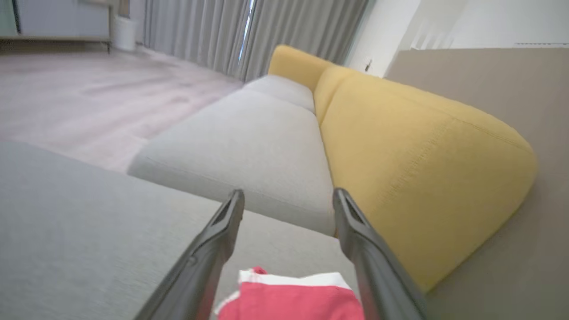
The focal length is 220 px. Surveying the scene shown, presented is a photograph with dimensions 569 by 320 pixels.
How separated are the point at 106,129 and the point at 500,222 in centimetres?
162.2

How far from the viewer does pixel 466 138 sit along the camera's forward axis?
0.412m

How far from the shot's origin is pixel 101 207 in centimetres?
30.9

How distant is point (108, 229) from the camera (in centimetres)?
28.3

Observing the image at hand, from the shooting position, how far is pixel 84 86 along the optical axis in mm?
1476

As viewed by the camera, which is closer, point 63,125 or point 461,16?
point 63,125

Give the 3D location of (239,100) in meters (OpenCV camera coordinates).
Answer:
(-0.222, -0.375, 1.065)

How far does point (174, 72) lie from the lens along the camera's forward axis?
8.316ft

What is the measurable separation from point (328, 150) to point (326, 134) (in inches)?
7.66

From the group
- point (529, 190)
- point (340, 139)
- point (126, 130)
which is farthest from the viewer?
point (126, 130)

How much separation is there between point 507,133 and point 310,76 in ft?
7.622

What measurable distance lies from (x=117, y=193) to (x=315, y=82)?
2489 millimetres

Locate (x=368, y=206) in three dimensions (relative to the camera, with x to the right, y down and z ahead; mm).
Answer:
(205, 69, 535)

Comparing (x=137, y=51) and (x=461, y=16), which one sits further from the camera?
(x=137, y=51)

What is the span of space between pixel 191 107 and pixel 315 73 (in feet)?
4.702

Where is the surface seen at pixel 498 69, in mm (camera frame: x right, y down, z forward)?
(660, -335, 644)

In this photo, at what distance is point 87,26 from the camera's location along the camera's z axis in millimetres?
1979

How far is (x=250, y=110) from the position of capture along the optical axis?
0.979 metres

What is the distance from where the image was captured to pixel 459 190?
1.447 ft

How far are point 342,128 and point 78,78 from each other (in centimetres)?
193.7

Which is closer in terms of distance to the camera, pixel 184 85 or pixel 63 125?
pixel 63 125

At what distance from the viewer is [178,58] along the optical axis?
3.299 m

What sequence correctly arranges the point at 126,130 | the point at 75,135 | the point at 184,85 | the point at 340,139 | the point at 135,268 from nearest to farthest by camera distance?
1. the point at 135,268
2. the point at 340,139
3. the point at 75,135
4. the point at 126,130
5. the point at 184,85
